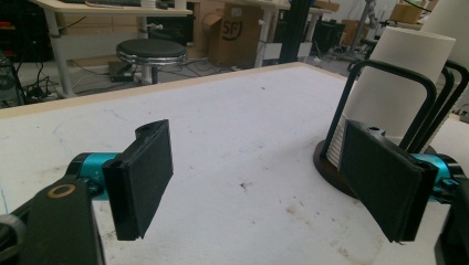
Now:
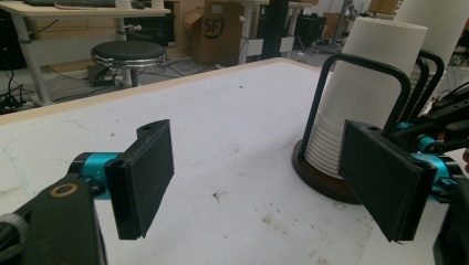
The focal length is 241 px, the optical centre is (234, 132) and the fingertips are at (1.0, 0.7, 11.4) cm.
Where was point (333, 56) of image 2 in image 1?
[362, 62]
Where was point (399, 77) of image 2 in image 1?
[426, 84]
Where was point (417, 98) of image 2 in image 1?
[440, 107]
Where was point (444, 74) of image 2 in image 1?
[468, 85]
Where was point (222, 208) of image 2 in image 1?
[250, 197]
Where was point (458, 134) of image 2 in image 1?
out of view
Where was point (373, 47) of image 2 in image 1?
[401, 55]
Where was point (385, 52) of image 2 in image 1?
[413, 60]
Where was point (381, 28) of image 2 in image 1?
[409, 37]
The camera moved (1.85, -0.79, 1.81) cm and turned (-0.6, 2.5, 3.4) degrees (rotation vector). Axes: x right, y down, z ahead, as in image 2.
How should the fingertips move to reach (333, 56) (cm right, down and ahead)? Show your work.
Match in image 1: (362, 62)
Lens distortion: small
With the camera's turn undone = (362, 62) rotated by (0.6, -2.5, -3.4) degrees = (345, 54)
Shift in x = 345 - 333 = 12 px
Pixels from centre = 345 - 234 = 111 px
Depth = (focal length * move right - pixels from centre * move ahead) / shift = (241 * 1.85 - 111 * 1.81) / 12 = (445.85 - 200.91) / 12 = 244.94 / 12 = 20.4 cm
Right of the camera = (x - centre x) * depth / focal length = (333 - 234) * 20.4 / 241 = 8.4 cm
Down from the camera = (y - centre y) * depth / focal length = (56 - 132) * 20.4 / 241 = -6.4 cm
Offset = (right, down, depth) - fingertips = (8.4, -6.4, 20.4) - (1.0, 0.7, 11.4) = (7.4, -7.1, 9.0) cm
If I closed now, would that point be between the fingertips? no
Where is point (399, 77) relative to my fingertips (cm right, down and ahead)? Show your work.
Match in image 1: (426, 84)
Lens distortion: small
With the camera's turn undone = (426, 84) rotated by (0.6, -2.5, -3.4) degrees = (407, 72)
Shift in x = 407 - 399 = 8 px, too small to triangulate
Estimated depth: about 17.0 cm
Right of the camera: about 11.8 cm
Down from the camera: about -3.9 cm
Offset = (right, down, depth) - fingertips = (11.8, -3.9, 17.0) - (1.0, 0.7, 11.4) = (10.8, -4.6, 5.6) cm
If I closed now, would that point be between the fingertips? no
